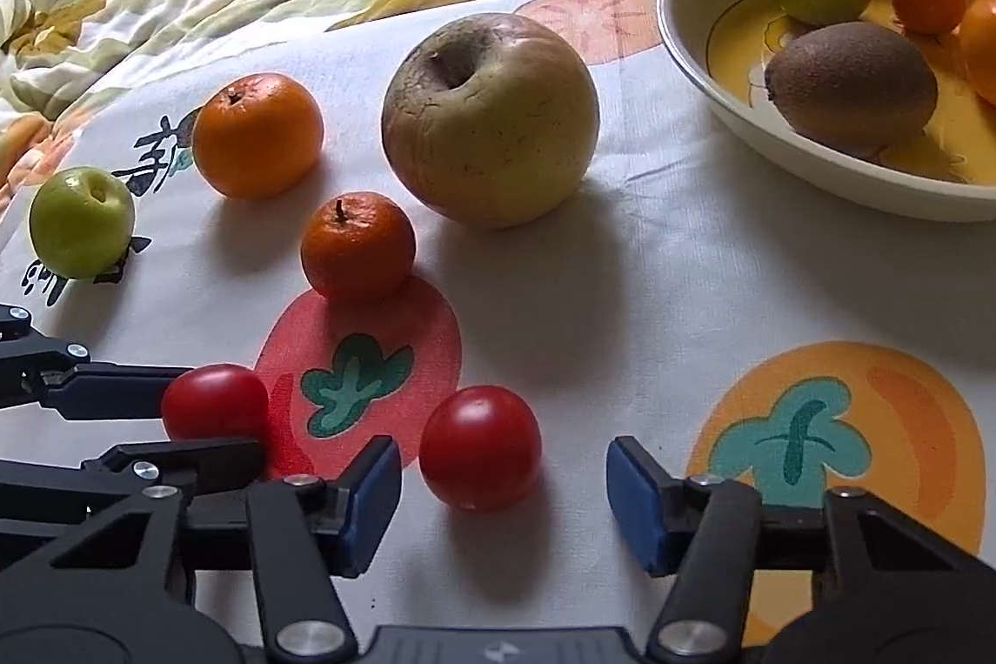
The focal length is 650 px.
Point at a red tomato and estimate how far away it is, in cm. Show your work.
Position in the image: (482, 443)
Endpoints: (481, 385), (481, 510)
Span in pixels = 510 − 385 = 125 px
Actual span ≈ 3.2 cm
Distance from the camera = focal length × actual span ÷ span in pixels = 650 × 3.2 ÷ 125 = 16.6 cm
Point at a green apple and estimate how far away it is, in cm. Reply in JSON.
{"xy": [81, 211], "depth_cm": 24.2}
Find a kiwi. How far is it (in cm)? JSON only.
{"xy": [854, 85], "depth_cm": 18.3}
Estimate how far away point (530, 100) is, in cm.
18.2
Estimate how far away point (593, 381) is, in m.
0.184
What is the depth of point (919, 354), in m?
0.162
